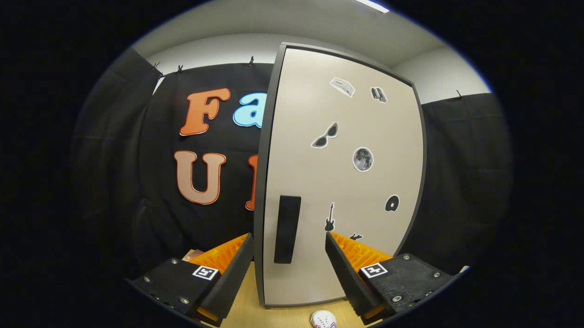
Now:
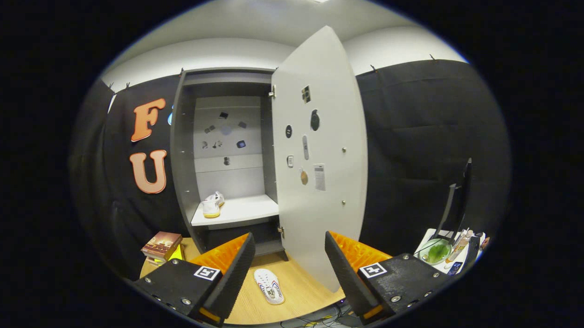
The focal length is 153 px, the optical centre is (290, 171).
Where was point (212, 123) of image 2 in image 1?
hidden
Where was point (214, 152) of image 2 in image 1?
hidden
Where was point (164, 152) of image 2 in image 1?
[223, 157]
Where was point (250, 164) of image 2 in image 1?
hidden
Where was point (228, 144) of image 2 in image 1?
hidden
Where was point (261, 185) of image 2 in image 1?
hidden
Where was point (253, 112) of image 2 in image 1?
hidden
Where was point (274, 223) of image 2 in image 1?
hidden
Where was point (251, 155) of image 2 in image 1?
hidden
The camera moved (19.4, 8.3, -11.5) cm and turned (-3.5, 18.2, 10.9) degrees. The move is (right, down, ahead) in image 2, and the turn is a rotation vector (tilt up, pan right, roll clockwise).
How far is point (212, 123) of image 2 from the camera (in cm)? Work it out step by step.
Match in image 1: hidden, so can't triangulate
Depth ~ 64.6 cm
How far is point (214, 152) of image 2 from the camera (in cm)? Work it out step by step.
Match in image 1: hidden, so can't triangulate
Depth ~ 66.6 cm
